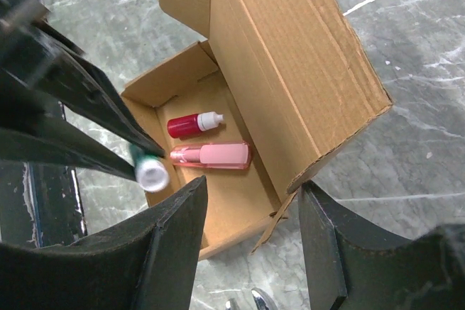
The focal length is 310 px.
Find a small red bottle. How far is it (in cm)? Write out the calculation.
Location: (187, 125)
Edge pixels: (167, 130), (223, 118)
Apparent size = √((223 - 167)² + (130 - 118)²) = 57 px
Real size ≈ 5.9 cm
Depth = focal length · real size / apparent size = 310 · 5.9 / 57 = 32.1 cm
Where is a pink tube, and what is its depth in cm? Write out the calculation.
Location: (205, 155)
Edge pixels: (210, 143), (210, 167)
Apparent size = 167 - 143 = 24 px
Real size ≈ 2.3 cm
Depth = focal length · real size / apparent size = 310 · 2.3 / 24 = 29.7 cm
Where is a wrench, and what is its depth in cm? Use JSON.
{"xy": [266, 306], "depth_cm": 26.2}
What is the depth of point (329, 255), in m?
0.077
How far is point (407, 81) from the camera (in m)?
0.277
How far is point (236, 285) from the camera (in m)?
0.277
